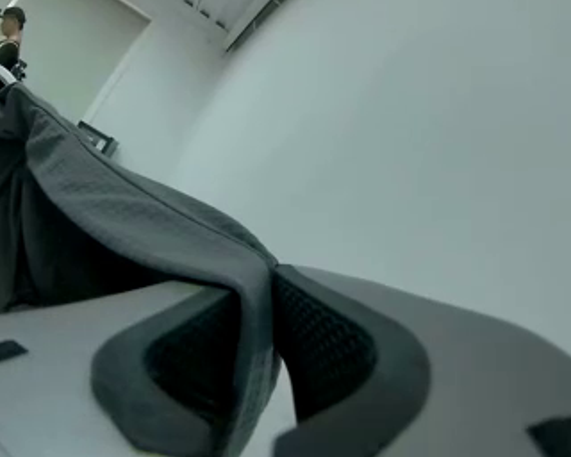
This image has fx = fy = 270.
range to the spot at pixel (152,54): 2.20 m
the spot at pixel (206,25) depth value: 2.26 m
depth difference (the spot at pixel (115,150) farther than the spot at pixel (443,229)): 2.11 m
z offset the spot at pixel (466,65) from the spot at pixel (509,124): 0.05 m
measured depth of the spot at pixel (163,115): 2.42 m
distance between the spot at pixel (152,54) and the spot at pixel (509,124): 3.06 m
